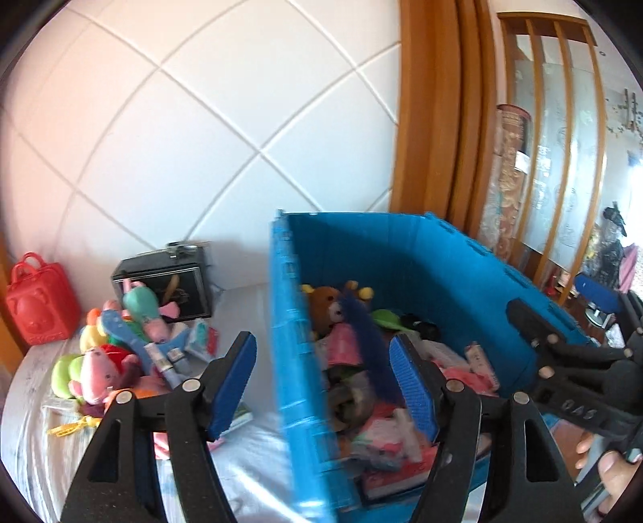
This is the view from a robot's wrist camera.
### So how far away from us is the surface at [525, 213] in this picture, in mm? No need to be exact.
The camera's distance to the surface at [525, 213] comes out to 989 mm.

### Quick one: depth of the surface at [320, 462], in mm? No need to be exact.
In this image, the depth of the surface at [320, 462] is roughly 114 mm.

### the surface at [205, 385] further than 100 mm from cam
No.

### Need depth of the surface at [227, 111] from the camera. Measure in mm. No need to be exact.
From the look of it, the surface at [227, 111] is 529 mm from the camera.

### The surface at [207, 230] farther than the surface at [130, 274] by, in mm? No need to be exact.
The difference in camera distance, the surface at [207, 230] minus the surface at [130, 274], is 164 mm.

